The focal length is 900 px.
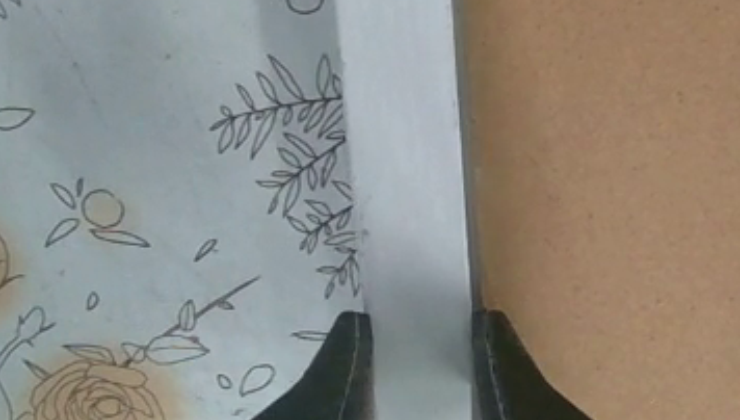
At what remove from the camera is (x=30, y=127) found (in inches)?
6.69

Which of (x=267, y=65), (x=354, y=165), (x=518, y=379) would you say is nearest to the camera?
(x=518, y=379)

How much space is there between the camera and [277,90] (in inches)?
6.45

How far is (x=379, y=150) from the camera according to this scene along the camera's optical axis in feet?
0.45

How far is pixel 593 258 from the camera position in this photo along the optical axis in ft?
0.52

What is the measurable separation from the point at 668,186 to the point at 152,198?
0.10 metres

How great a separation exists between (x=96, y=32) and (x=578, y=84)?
8.6 centimetres

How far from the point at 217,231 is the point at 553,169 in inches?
2.53

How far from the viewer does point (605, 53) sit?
0.15 metres

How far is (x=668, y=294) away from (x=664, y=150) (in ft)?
0.09

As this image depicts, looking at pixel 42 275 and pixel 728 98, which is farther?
pixel 42 275

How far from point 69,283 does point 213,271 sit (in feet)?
0.09

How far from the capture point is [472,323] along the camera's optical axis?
5.62 inches

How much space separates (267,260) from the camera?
6.80 inches

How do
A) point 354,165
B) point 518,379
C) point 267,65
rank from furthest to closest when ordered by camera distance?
point 267,65 → point 354,165 → point 518,379

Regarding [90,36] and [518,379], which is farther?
[90,36]

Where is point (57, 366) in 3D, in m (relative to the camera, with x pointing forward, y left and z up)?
(0.182, 0.061, -0.031)

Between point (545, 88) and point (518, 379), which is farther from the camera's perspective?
point (545, 88)

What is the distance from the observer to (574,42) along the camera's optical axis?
0.489ft

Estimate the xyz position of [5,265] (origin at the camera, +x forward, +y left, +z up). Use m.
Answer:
(0.177, 0.069, -0.011)

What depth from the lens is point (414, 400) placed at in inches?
5.82

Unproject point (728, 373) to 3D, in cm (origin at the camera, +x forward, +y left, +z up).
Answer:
(16.2, -6.7, -3.1)
